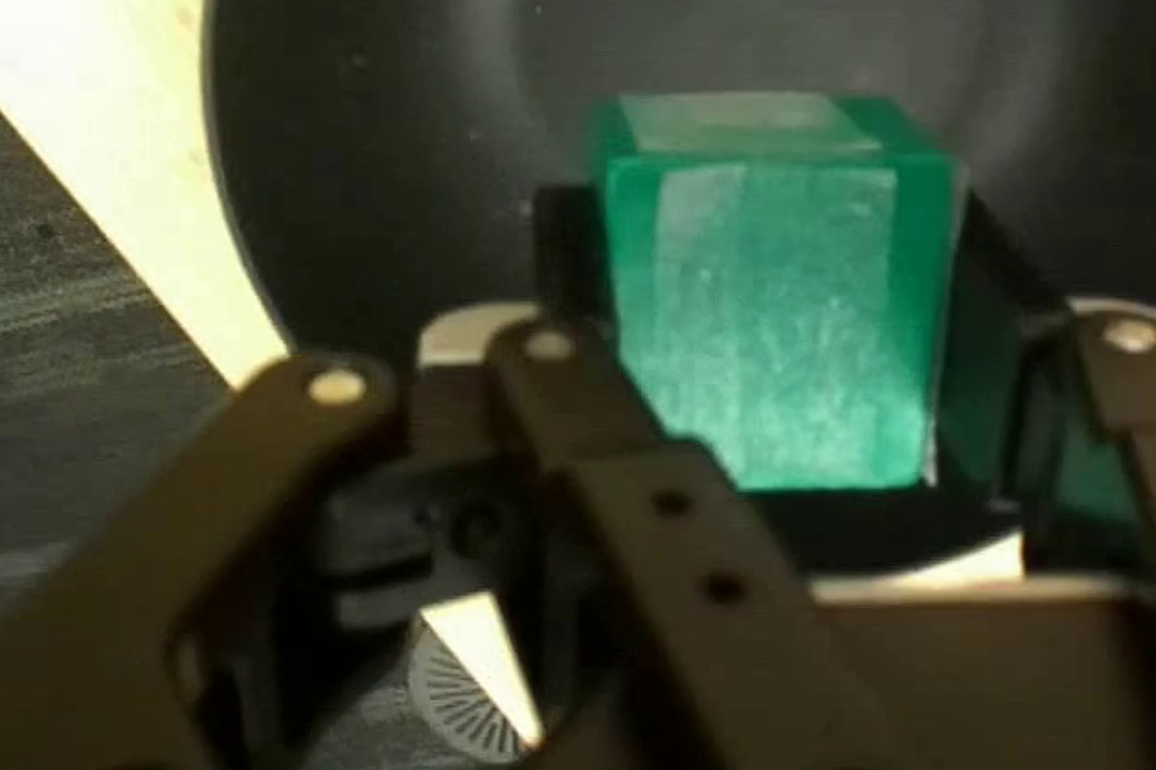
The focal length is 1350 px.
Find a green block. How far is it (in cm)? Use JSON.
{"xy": [780, 192], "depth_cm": 14.9}
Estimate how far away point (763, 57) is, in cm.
26.6
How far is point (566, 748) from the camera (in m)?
0.082
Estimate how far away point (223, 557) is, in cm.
9.6
